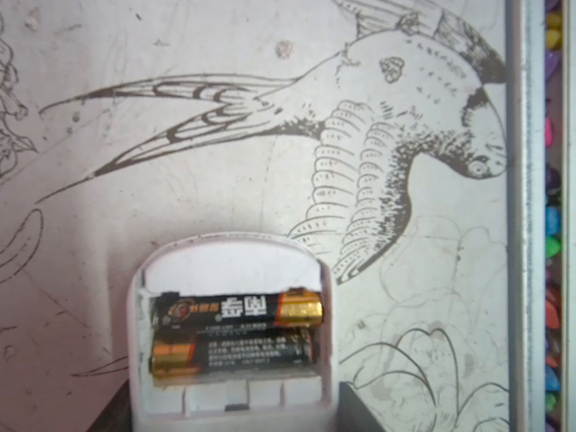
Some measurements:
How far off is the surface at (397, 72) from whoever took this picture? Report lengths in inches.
Looks like 4.5 inches.

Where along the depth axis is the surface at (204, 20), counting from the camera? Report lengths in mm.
It's 96 millimetres away.

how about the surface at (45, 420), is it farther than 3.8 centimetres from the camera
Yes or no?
Yes.

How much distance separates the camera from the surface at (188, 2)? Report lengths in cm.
Looks like 9.5 centimetres.

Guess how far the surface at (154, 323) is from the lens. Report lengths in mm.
Around 77 millimetres.

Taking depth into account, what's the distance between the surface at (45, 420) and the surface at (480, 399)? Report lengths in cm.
Just about 15.6 centimetres.

